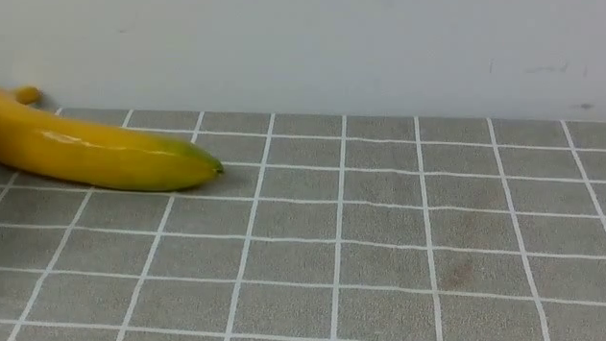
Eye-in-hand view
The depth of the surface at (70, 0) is fifty-two centimetres.
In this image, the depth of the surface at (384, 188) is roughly forty-seven centimetres.
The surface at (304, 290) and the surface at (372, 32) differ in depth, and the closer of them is the surface at (304, 290).
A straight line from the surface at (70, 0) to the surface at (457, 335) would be thirty-one centimetres long.
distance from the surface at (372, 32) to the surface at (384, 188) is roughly eleven centimetres
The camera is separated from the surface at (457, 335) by thirty-six centimetres.
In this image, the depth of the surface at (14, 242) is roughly forty-two centimetres.
